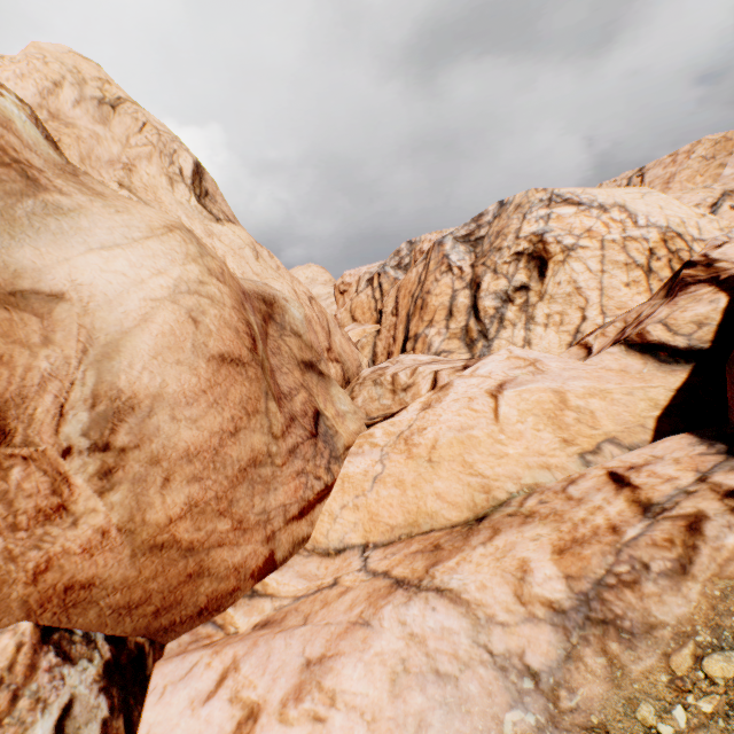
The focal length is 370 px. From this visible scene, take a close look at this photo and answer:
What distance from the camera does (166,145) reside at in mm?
13414

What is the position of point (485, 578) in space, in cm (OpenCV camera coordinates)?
(162, 288, 500)

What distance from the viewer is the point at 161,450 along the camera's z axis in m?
5.45

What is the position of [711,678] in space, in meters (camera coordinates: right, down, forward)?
(3.53, 3.18, 3.75)

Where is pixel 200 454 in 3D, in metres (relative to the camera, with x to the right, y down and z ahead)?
(-2.67, 1.41, 5.88)

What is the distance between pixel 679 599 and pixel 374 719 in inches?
146

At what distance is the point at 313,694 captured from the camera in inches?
185

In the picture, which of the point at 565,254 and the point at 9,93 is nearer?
the point at 9,93

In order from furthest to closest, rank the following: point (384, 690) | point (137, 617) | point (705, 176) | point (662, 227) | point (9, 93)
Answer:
point (705, 176) → point (662, 227) → point (9, 93) → point (137, 617) → point (384, 690)

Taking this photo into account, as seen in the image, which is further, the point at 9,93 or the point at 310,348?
the point at 310,348

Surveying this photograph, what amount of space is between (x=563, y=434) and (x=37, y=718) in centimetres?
888

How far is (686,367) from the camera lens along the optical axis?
8070mm

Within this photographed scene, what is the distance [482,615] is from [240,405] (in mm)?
4844

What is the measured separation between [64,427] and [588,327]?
65.1 ft

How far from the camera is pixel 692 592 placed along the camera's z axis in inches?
155

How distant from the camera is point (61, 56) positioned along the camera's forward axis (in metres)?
12.5

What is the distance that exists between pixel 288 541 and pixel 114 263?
602cm

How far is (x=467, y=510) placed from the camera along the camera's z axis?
7332 mm

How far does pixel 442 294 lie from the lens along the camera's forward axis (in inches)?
917

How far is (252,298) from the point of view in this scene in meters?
8.71

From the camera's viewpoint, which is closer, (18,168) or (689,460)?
(689,460)

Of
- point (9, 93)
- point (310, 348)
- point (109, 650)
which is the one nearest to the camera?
point (109, 650)

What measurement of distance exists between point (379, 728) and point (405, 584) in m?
1.79
